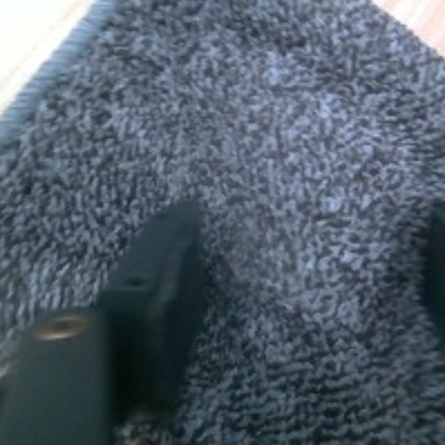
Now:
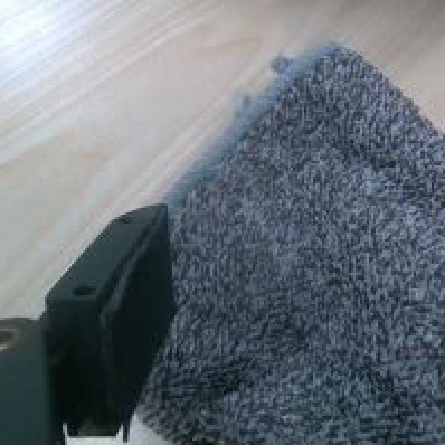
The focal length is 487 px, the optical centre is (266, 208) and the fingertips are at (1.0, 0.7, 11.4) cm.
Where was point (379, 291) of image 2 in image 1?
[285, 206]
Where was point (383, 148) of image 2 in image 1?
[289, 23]
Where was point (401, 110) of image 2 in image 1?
out of view
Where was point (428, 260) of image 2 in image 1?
[347, 160]
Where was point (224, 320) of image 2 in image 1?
[103, 261]
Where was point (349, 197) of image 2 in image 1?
[248, 91]
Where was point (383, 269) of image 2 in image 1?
[290, 177]
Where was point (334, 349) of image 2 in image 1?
[237, 282]
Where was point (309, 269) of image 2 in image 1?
[206, 187]
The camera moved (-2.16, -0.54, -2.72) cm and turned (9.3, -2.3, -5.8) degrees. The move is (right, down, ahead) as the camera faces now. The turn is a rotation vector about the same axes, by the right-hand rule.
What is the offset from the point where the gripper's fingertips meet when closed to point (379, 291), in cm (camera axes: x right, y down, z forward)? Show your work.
Same point in image 1: (285, 206)
Lens distortion: small
Corrected for the turn = (285, 206) rotated by (-9.3, 2.3, 5.8) degrees = (301, 289)
Shift in x = 301 - 379 = -78 px
Pixels from centre = 301 - 266 = 35 px
Depth = (focal length * move right - pixels from centre * move ahead) / shift = (487 * (-2.16) - 35 * (-2.72)) / (-78) = (-1051.92 - (-95.2)) / (-78) = -956.72 / (-78) = 12.3 cm
Right of the camera = (x - centre x) * depth / focal length = (379 - 266) * 12.3 / 487 = 2.9 cm
Down from the camera = (y - centre y) * depth / focal length = (291 - 208) * 12.3 / 487 = 2.1 cm
Offset = (right, down, depth) - fingertips = (2.9, 2.1, 12.3) - (1.0, 0.7, 11.4) = (1.9, 1.4, 0.9) cm
Is that point where the fingertips would close? maybe
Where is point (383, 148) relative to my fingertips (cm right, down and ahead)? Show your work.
Same point in image 1: (289, 23)
Lens distortion: small
Corrected for the turn = (289, 23) rotated by (-9.3, 2.3, 5.8) degrees = (321, 112)
Shift in x = 321 - 383 = -62 px
Pixels from centre = 321 - 266 = 55 px
Depth = (focal length * move right - pixels from centre * move ahead) / shift = (487 * (-2.16) - 55 * (-2.72)) / (-62) = (-1051.92 - (-149.6)) / (-62) = -902.32 / (-62) = 14.6 cm
Right of the camera = (x - centre x) * depth / focal length = (383 - 266) * 14.6 / 487 = 3.5 cm
Down from the camera = (y - centre y) * depth / focal length = (148 - 208) * 14.6 / 487 = -1.8 cm
Offset = (right, down, depth) - fingertips = (3.5, -1.8, 14.6) - (1.0, 0.7, 11.4) = (2.5, -2.5, 3.2) cm
Is that point where the fingertips would close? no
